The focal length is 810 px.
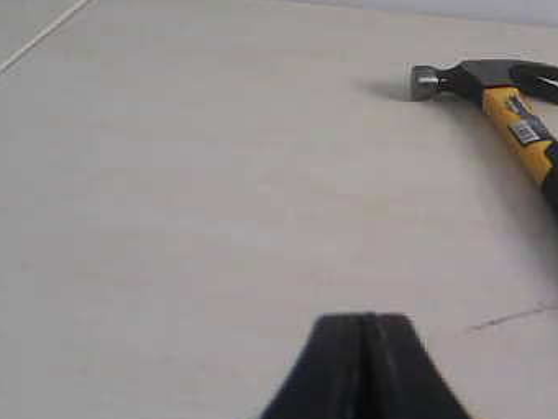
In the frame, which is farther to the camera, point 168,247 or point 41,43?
point 41,43

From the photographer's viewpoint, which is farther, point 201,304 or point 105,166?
point 105,166

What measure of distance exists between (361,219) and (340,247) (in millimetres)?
28

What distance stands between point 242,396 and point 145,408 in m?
0.039

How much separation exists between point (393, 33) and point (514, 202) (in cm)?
24.6

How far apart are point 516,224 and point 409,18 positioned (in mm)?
293

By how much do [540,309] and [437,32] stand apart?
0.333 meters

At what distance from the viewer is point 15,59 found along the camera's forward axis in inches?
24.31

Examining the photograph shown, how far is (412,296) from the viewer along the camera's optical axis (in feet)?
1.299

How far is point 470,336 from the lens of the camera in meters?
0.373

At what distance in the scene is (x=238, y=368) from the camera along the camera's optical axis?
1.186 feet

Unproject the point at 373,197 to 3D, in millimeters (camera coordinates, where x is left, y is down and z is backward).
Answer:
(-55, -7, -464)

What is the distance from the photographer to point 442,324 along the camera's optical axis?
14.94 inches

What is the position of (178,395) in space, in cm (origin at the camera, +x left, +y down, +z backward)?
(4.2, 7.7, -35.2)

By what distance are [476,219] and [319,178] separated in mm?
97

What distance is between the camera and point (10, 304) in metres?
0.401

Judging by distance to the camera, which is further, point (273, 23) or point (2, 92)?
point (273, 23)

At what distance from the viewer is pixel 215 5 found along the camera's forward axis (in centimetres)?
70.4

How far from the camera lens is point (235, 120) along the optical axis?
53.9 centimetres

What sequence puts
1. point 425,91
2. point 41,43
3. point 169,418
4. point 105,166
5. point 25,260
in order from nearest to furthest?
1. point 169,418
2. point 25,260
3. point 105,166
4. point 425,91
5. point 41,43

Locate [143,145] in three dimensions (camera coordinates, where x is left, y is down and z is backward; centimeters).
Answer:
(8.4, -4.0, -51.6)

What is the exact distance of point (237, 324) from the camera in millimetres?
384

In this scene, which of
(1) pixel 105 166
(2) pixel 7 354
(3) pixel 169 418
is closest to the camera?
(3) pixel 169 418
